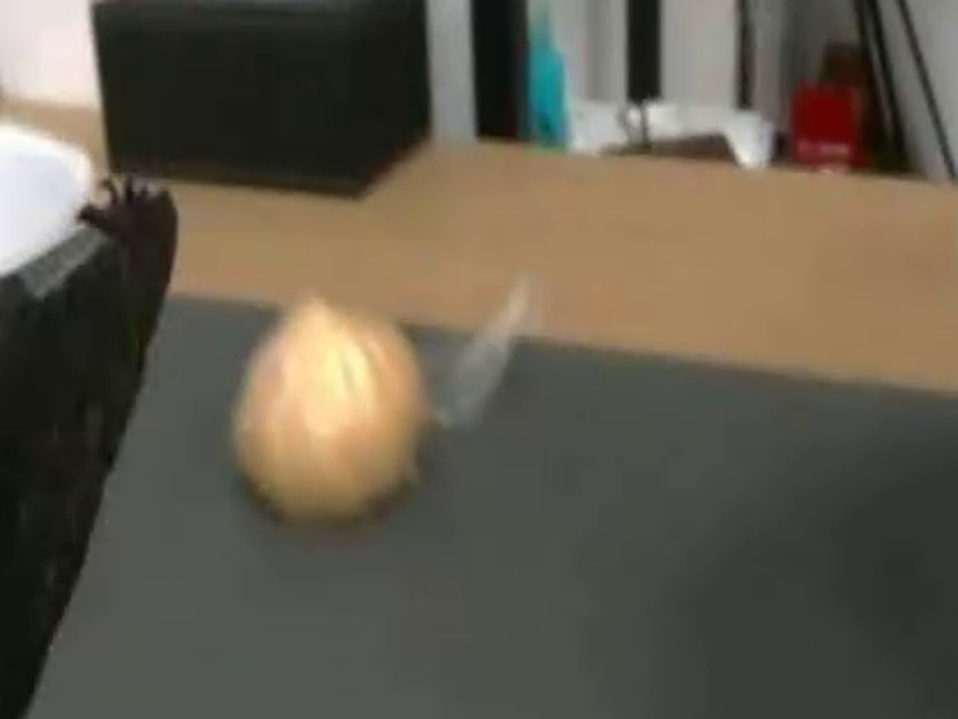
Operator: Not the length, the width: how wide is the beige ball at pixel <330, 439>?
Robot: 7.3 cm wide.
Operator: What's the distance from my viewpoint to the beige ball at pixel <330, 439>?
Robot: The beige ball at pixel <330, 439> sits about 43.7 cm away.
